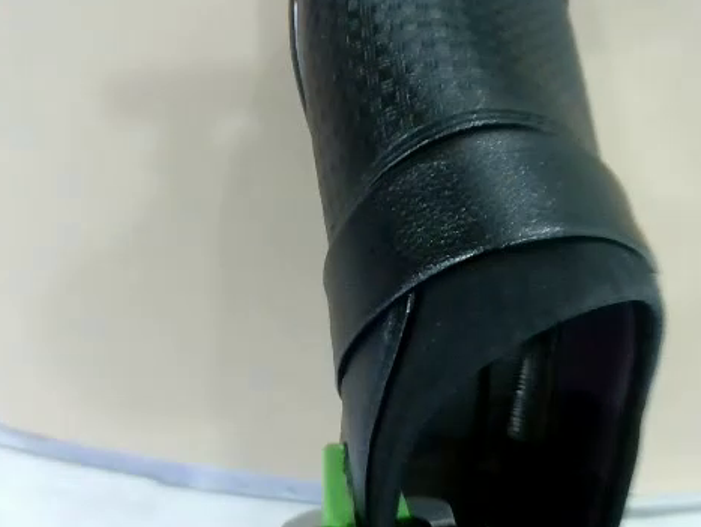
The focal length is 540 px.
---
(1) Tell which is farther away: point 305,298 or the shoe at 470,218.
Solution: point 305,298
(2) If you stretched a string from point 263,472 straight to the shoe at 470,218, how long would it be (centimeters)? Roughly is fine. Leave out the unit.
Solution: 26
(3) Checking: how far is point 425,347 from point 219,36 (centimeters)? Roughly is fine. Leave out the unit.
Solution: 19
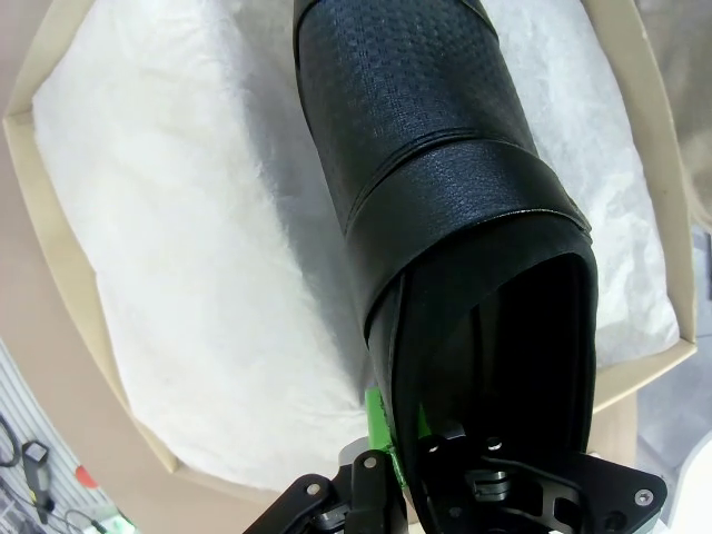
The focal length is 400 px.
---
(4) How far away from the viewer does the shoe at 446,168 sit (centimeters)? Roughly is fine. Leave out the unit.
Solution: 10
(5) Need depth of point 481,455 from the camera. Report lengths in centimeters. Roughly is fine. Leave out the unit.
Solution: 10
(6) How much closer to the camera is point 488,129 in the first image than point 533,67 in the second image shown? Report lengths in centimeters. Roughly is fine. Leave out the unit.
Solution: 6
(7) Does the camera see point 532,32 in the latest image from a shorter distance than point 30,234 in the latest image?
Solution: yes
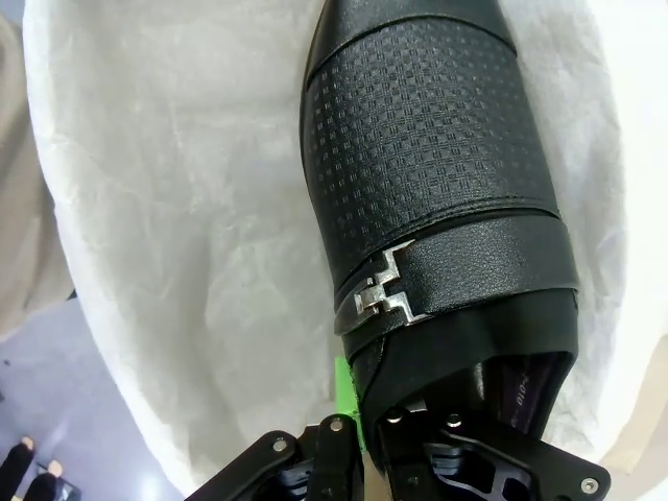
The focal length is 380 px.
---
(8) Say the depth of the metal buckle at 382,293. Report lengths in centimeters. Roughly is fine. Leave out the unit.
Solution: 10
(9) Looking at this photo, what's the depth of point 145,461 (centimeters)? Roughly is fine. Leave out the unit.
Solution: 140
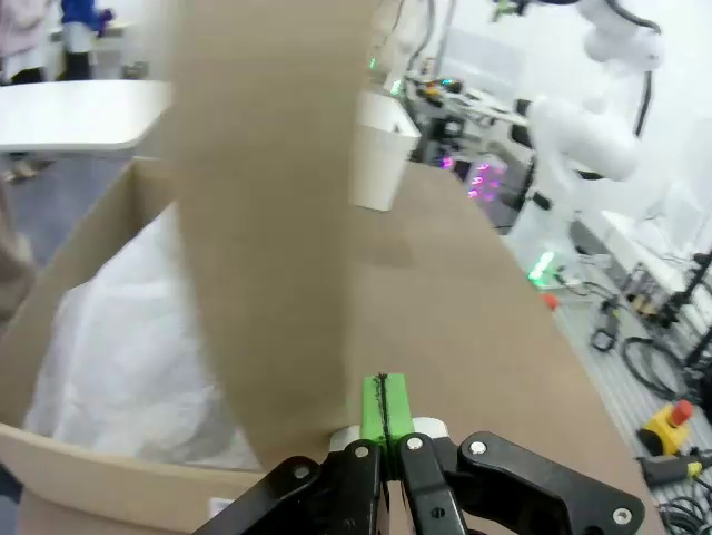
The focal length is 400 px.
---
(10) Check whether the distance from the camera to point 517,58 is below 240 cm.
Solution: no
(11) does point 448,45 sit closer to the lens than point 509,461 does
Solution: no
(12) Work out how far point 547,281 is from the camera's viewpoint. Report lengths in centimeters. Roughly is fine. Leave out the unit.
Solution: 82
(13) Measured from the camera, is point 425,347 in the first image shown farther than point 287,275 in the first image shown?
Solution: no
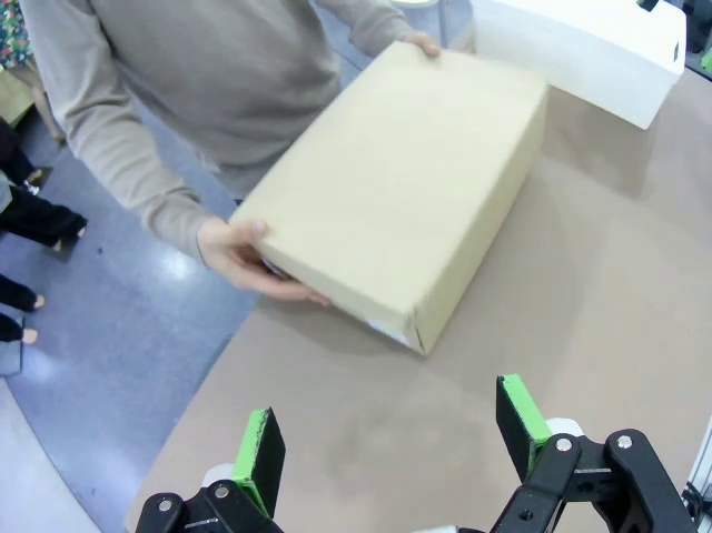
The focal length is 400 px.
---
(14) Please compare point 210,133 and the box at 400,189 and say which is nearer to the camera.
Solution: box at 400,189
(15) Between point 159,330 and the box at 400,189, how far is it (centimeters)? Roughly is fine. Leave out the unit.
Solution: 148
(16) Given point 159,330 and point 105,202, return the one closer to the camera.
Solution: point 159,330
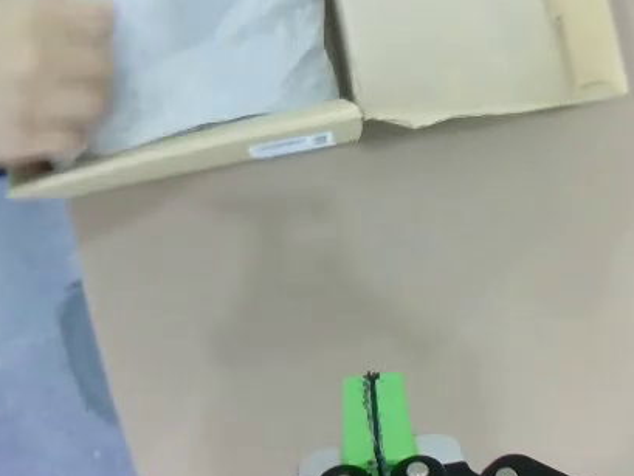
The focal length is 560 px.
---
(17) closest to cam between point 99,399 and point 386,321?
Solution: point 386,321
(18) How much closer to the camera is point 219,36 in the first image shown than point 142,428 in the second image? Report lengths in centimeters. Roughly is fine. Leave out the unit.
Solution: 12
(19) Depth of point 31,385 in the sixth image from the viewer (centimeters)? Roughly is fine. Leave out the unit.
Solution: 133
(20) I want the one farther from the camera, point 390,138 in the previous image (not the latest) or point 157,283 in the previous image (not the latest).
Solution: point 157,283 in the previous image (not the latest)
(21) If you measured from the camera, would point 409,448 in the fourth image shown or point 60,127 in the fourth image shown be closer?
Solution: point 409,448 in the fourth image shown
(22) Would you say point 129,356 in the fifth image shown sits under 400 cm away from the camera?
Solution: yes
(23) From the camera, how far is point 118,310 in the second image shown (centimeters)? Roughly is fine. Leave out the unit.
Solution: 28
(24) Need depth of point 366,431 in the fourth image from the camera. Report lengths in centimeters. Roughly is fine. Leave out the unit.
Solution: 11
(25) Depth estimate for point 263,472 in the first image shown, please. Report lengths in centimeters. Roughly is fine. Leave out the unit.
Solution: 30
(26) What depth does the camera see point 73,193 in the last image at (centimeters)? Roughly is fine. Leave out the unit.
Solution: 36
